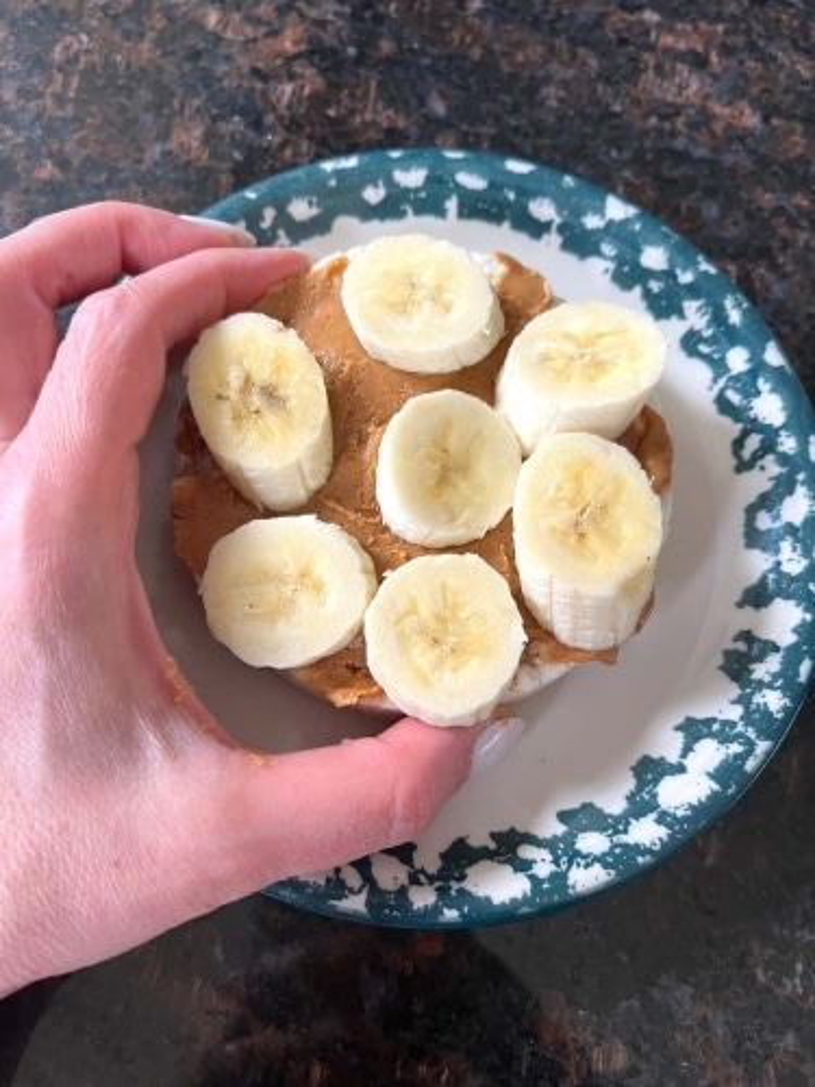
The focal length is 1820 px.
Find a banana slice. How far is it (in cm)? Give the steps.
Position in the image: (585, 540)
Edges: (577, 433), (596, 648)
Size in pixels = sqrt((596 - 577)^2 + (648 - 433)^2) = 216 px
True size: about 3.9 cm
Distance from the camera = focal length * true size / size in pixels = 1820 * 3.9 / 216 = 32.9 cm
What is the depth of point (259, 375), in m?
0.34
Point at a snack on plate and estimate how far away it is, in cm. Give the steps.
Position in the image: (424, 479)
Edges: (172, 488), (668, 475)
Size in pixels = sqrt((668 - 172)^2 + (488 - 475)^2) = 496 px
True size: about 9.2 cm
Distance from the camera = focal length * true size / size in pixels = 1820 * 9.2 / 496 = 33.8 cm
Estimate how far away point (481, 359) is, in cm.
35.0
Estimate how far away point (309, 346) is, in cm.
35.1
